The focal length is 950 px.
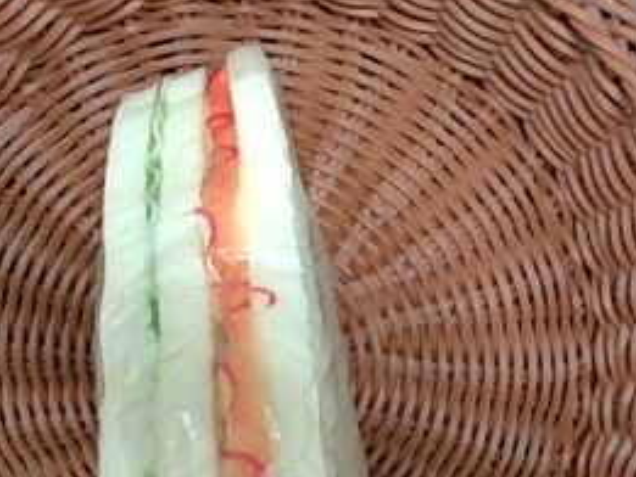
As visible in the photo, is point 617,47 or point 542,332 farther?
point 542,332

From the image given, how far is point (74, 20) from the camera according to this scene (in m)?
0.285

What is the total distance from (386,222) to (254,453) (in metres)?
0.117

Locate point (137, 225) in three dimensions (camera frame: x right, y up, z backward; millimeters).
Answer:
(-42, 3, -222)

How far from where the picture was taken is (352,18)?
292mm

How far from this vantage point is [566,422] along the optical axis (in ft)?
0.987

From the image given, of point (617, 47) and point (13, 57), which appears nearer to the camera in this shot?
point (617, 47)

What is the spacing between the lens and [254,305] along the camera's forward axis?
20.6 cm

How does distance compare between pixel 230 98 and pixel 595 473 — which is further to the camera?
pixel 595 473

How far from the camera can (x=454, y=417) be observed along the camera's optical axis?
0.298 meters

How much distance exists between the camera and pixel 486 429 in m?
0.299

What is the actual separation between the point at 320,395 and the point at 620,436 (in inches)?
5.15

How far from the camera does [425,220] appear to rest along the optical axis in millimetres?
293

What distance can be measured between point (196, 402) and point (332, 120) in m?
0.124

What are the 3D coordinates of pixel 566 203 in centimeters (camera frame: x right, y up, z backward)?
(7.9, 1.1, -29.7)

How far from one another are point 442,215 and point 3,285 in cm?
13.9

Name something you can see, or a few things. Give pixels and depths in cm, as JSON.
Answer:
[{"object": "basket", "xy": [583, 212], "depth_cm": 29.4}, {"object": "sandwich", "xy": [222, 339], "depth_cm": 20.2}]

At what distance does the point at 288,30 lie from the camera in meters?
0.293
